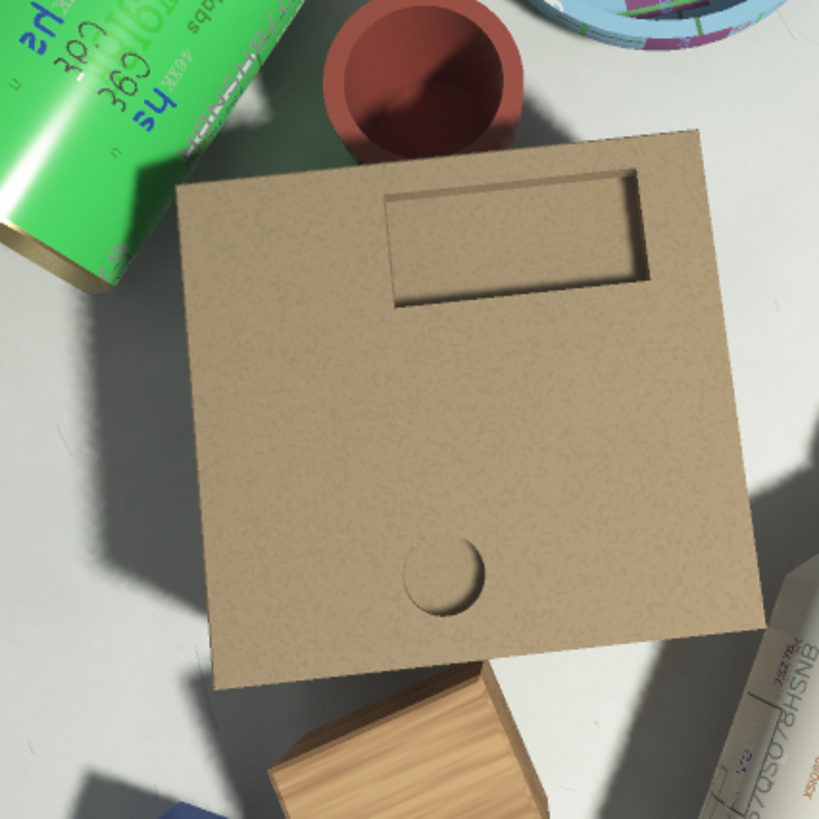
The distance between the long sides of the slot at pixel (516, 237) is 2.4 centimeters.
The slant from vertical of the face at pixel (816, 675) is 43°.
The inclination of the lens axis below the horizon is 83°.
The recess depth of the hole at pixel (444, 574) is 0.4 centimeters.
